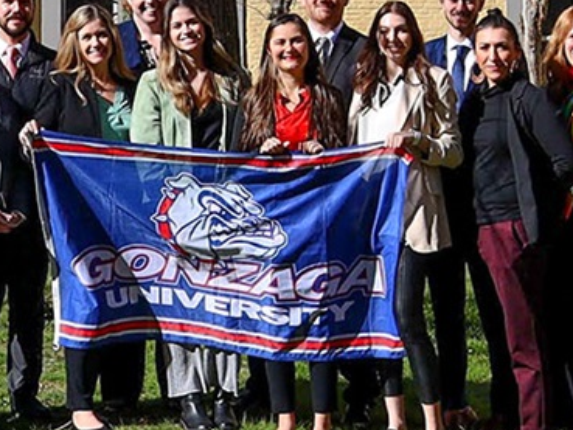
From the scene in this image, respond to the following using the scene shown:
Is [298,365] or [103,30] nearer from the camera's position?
[103,30]

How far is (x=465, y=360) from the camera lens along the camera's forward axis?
7474 mm

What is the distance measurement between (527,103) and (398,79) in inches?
25.0

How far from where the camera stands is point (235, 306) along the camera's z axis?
287 inches

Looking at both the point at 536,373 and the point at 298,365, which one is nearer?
the point at 536,373

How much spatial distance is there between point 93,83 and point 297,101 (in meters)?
1.14

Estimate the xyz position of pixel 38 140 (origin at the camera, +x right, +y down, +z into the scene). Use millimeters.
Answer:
(-1249, -375, 7217)

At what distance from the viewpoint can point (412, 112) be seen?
6.93m

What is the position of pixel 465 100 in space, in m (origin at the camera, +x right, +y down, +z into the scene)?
(0.90, -0.58, 7.22)

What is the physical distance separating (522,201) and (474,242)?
0.41 metres

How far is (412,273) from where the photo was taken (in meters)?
7.04

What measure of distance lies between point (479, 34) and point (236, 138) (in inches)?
51.7

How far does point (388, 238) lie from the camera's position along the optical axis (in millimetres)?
7085

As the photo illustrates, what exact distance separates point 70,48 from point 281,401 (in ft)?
6.97

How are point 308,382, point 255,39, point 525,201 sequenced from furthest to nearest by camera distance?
1. point 255,39
2. point 308,382
3. point 525,201

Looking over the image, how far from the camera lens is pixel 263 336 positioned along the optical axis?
7.26 meters

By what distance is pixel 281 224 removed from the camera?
7230 mm

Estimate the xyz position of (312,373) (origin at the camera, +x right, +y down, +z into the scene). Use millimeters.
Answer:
(132, 791, 7197)

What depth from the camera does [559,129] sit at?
683 centimetres

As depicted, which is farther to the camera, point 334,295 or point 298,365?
point 298,365

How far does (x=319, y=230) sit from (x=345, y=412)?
1153mm

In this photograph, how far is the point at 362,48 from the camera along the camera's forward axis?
23.5 feet

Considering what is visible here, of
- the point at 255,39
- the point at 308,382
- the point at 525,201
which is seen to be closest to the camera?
the point at 525,201
